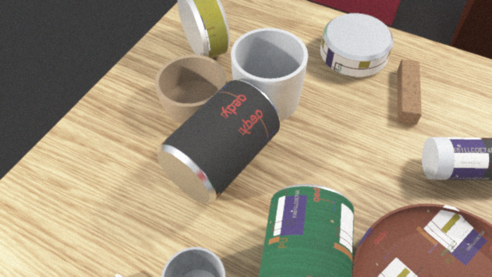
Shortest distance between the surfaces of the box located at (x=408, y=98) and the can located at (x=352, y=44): 0.015 meters
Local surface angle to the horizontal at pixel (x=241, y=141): 50°
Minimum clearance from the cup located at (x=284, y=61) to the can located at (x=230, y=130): 0.004 meters
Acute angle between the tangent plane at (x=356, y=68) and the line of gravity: 0°
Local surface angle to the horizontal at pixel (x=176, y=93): 1°
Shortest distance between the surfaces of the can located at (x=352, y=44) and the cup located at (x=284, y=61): 0.051 meters
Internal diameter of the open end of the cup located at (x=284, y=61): 0.073 meters
